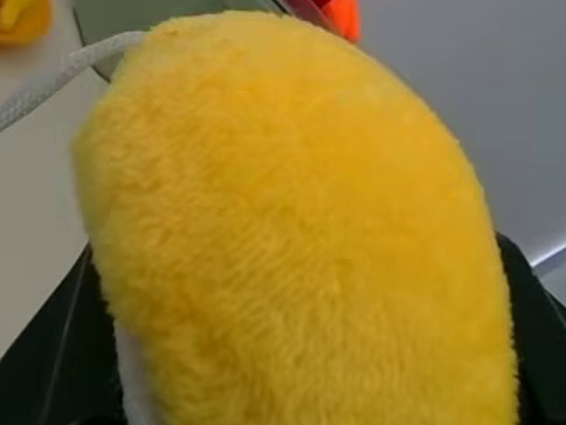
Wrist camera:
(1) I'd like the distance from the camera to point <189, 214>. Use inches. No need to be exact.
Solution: About 2 in
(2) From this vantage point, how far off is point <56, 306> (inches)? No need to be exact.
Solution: About 3 in
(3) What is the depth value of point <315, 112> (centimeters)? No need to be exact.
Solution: About 6 cm
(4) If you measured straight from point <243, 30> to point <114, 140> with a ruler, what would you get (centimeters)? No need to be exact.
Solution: About 2 cm
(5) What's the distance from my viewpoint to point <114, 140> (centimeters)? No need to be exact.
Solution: About 6 cm
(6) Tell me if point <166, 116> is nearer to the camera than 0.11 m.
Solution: Yes
